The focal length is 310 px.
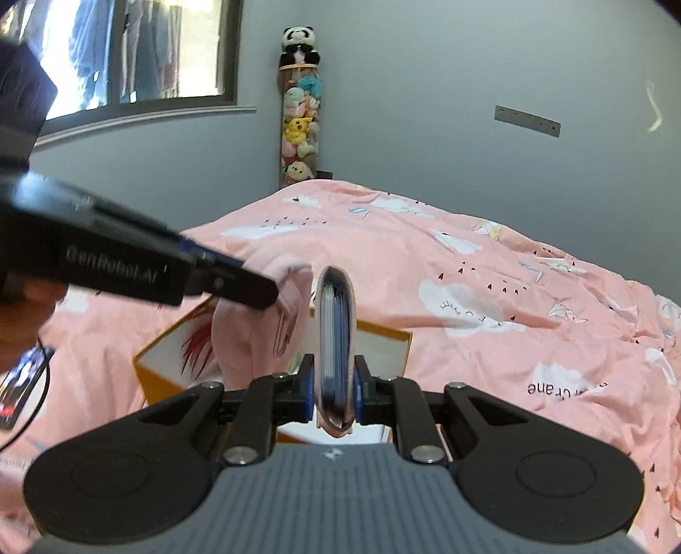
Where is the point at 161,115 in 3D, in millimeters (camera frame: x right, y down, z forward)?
(-850, -831, 1220)

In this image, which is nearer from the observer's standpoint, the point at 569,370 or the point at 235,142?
the point at 569,370

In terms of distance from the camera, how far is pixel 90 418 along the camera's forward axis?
0.28m

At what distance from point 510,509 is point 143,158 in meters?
1.64

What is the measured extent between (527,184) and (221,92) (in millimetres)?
1962

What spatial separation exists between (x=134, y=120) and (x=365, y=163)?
58.31 inches

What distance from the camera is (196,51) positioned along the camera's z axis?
4.483ft

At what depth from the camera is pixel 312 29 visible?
5.549 feet

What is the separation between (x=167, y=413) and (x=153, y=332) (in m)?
0.48

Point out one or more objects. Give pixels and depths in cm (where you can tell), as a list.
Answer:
- pink card holder [334,341]
- box [383,337]: 42.6 cm

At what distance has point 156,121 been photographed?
121.0 centimetres

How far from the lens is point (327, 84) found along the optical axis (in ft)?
6.28

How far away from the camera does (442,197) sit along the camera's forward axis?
189.9 centimetres

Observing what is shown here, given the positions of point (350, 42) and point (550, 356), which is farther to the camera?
point (350, 42)

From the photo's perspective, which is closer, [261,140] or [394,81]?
[394,81]

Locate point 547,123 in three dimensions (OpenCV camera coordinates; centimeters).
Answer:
(124.5, -95.6, 138.5)

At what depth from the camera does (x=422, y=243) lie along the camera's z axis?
714mm

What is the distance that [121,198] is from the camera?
3.897ft
